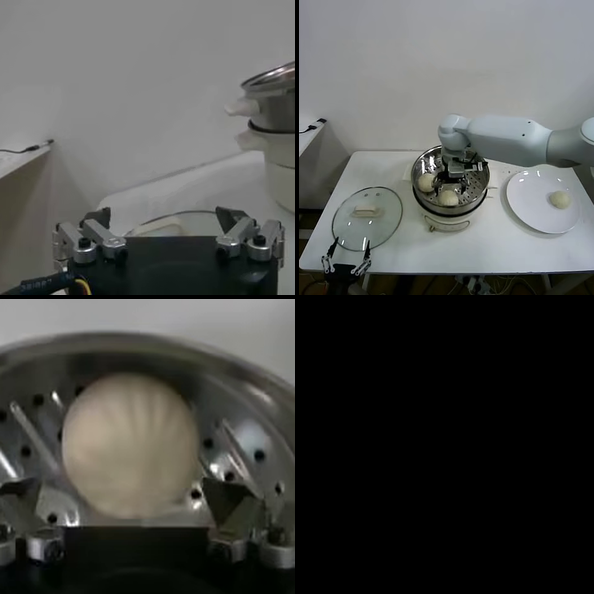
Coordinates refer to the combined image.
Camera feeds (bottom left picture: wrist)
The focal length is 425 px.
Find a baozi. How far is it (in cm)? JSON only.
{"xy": [131, 443], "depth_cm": 20.5}
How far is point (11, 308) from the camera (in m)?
0.385
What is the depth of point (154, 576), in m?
0.130
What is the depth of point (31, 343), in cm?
17.7
